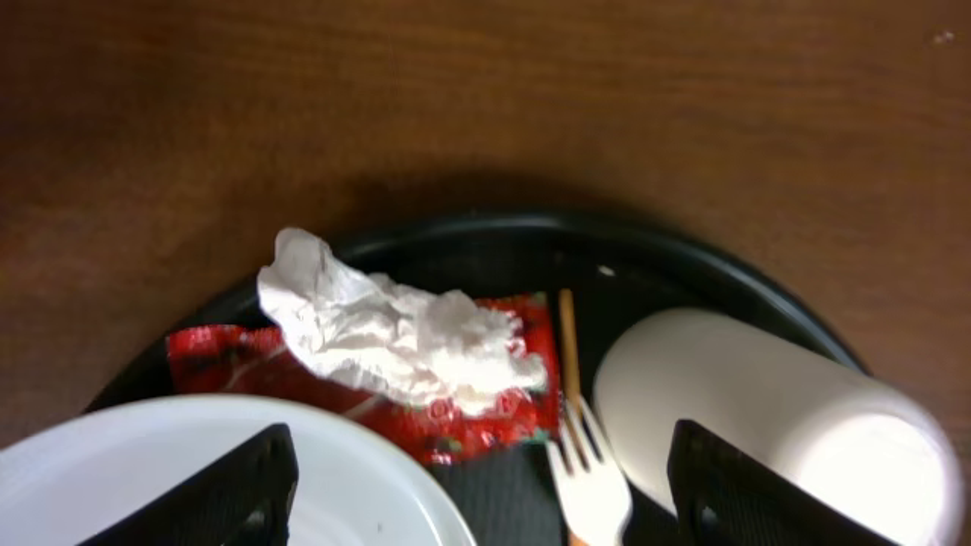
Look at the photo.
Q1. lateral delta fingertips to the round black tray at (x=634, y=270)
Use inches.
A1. That's 2.3 in right.

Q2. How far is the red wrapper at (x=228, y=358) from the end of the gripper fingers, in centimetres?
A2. About 10.7 cm from the red wrapper at (x=228, y=358).

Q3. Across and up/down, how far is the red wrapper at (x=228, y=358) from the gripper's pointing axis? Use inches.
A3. Go 3.3 in left and 0.9 in down.

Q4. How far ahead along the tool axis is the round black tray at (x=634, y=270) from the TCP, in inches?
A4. Around 4.1 in forward.

